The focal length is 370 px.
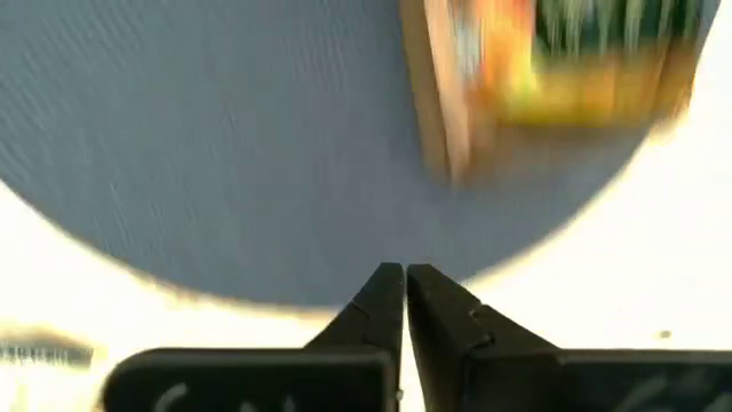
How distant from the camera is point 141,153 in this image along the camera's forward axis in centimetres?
17.8

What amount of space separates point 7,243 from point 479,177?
24.4 cm

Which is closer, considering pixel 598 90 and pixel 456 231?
pixel 598 90

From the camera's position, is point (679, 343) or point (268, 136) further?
point (679, 343)

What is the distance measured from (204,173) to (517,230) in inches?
6.47

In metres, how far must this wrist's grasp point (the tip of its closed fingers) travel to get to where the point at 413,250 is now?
0.088

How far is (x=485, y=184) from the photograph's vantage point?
0.629ft

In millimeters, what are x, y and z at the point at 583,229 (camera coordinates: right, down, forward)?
(121, 12, 204)

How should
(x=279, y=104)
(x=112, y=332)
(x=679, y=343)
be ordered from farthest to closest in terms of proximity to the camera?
(x=679, y=343) → (x=112, y=332) → (x=279, y=104)

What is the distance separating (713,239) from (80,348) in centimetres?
36.2

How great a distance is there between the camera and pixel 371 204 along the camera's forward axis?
190 millimetres

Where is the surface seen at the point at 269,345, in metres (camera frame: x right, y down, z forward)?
(-0.055, 0.077, 0.206)

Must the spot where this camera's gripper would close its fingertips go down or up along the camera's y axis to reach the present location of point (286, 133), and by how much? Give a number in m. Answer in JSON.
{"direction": "up", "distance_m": 0.055}

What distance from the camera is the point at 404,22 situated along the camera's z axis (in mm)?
174

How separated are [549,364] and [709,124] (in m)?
0.241

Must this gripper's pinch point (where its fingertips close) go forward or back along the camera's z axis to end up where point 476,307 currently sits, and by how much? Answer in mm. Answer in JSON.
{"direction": "back", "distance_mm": 38}

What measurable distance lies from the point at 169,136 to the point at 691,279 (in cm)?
29.9

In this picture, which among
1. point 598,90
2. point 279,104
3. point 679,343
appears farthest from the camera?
point 679,343

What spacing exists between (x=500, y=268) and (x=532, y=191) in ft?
0.147

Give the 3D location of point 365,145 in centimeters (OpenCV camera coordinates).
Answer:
(-0.1, -3.0, 18.4)

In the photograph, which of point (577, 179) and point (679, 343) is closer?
point (577, 179)

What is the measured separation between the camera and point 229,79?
174 mm

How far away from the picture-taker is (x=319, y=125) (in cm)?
18.1

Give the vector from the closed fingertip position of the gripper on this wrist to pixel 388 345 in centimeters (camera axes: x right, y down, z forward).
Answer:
(-0.7, 0.3, -5.2)

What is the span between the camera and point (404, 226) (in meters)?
0.193

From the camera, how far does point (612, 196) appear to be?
202 mm

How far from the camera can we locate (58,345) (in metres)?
0.198
